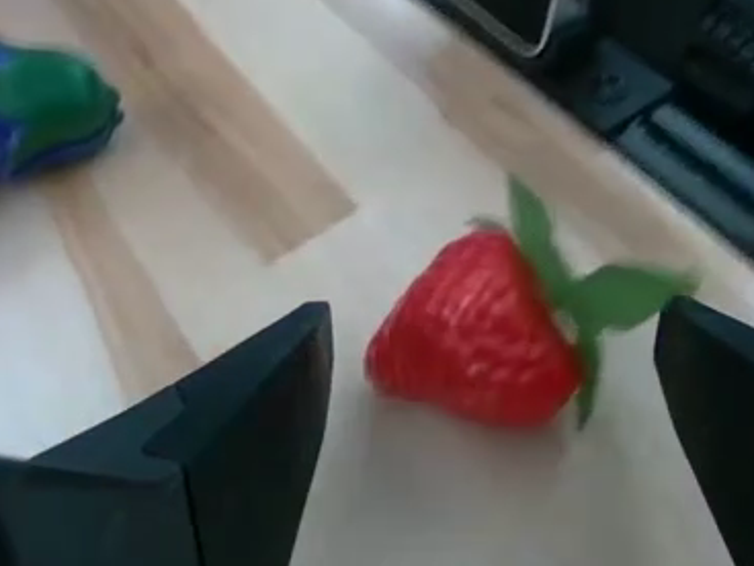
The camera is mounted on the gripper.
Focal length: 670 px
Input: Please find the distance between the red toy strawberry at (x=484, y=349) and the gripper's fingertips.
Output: about 9 mm
